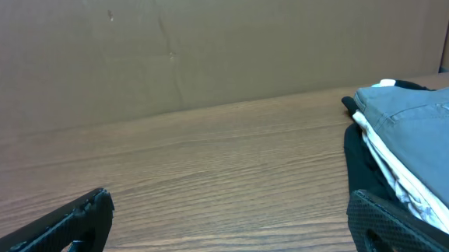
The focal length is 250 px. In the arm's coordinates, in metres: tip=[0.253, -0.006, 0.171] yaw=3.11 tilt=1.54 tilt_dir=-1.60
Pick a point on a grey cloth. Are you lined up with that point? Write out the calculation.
Grey cloth: pixel (424, 122)
Where the gripper would land if it went straight down: below the image
Gap right in the image ≈ 0.230 m
Gap up in the image ≈ 0.208 m
Image right, in the arm's axes = (cos(yaw), sin(yaw)) = (cos(3.11), sin(3.11)) = (-1.000, 0.032)
Image up, in the arm's axes = (-sin(yaw), cos(yaw)) = (-0.032, -1.000)
Move = gap right · image right + gap up · image up = 0.230 · (-1.000, 0.032) + 0.208 · (-0.032, -1.000) = (-0.237, -0.201) m
Target = tip + move = (0.253, -0.006) + (-0.237, -0.201) = (0.016, -0.207) m
Distance to move = √((-0.237)² + (-0.201)²) = 0.311 m
Lined up (within 0.02 m)? 0.311 ≥ 0.02, so no
